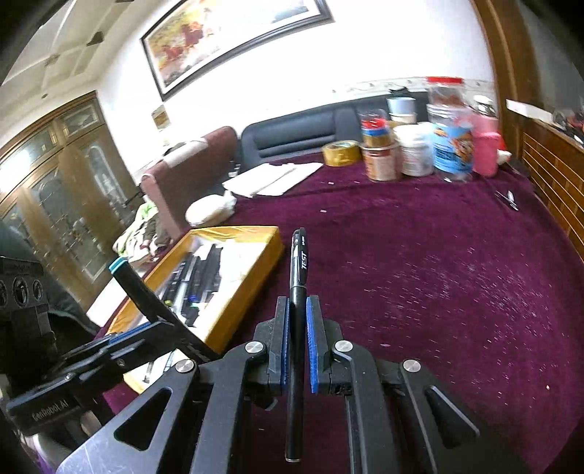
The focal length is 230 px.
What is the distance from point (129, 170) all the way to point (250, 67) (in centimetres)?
241.7

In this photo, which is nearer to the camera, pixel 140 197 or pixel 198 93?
pixel 198 93

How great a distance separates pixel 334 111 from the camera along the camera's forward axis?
4.309 ft

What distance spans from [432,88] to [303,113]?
1320 mm

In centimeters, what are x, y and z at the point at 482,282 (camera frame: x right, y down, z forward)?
(23.4, 4.4, 20.2)

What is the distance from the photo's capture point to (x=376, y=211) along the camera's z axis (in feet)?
1.244

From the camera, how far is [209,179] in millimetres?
1587

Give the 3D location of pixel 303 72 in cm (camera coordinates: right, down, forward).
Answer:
(7.3, -133.8, 133.5)

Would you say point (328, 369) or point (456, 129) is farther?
point (456, 129)

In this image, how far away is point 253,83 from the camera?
1.495 metres

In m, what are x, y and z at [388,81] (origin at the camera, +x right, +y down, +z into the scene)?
(0.680, -1.183, 1.176)

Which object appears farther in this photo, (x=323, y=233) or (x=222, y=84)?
(x=222, y=84)

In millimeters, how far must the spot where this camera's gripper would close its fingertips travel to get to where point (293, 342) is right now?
27

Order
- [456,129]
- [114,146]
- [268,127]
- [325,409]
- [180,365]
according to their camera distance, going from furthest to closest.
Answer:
[114,146]
[268,127]
[456,129]
[325,409]
[180,365]

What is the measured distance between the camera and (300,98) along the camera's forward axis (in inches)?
58.94

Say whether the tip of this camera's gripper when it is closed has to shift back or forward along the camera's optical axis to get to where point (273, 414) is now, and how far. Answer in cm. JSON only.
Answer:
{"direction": "forward", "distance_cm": 4.5}

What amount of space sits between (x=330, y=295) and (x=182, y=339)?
0.198 meters

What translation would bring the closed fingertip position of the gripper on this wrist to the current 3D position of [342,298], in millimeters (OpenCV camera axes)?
(59, 27, 135)

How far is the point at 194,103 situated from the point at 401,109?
209.0cm

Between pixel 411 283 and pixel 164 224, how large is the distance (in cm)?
162.9

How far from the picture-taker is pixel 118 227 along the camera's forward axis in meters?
2.451

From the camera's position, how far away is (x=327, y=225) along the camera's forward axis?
392 millimetres

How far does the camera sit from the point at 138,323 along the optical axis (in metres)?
0.324

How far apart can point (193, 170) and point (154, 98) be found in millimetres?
1440

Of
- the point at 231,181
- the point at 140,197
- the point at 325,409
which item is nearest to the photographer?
the point at 325,409

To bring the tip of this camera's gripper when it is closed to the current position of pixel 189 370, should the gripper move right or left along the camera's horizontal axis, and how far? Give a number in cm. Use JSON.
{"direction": "left", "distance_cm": 3.6}

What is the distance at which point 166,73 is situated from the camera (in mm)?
1510
